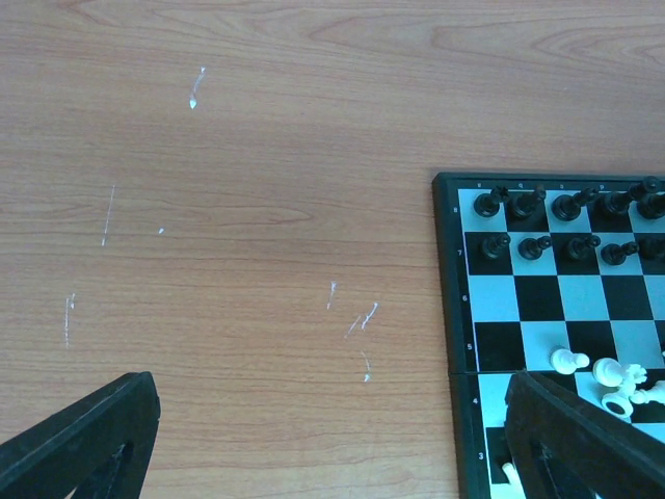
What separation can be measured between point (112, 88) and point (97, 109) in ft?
0.071

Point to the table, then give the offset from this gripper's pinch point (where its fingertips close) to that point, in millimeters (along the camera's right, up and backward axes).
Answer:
[260,156], offset (-53, 107, -216)

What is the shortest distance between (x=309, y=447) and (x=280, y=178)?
188 millimetres

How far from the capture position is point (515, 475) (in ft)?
0.781

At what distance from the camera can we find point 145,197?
29.6cm

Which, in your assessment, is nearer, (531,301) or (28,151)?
(531,301)

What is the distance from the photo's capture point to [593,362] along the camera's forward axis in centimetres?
26.4

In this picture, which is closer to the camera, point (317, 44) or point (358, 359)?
point (358, 359)

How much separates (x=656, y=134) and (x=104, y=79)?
0.457 meters

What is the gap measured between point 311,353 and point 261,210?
0.357ft

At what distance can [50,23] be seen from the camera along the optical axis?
334 millimetres

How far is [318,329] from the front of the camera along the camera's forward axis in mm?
277

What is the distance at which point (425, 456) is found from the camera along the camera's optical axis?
25.7 cm

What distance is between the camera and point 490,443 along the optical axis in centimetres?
24.7

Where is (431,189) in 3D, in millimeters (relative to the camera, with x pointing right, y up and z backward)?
(79, 47, -311)

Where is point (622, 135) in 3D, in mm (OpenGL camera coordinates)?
(246, 97, -336)

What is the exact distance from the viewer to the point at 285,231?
29.5 cm

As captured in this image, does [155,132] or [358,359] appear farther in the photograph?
[155,132]
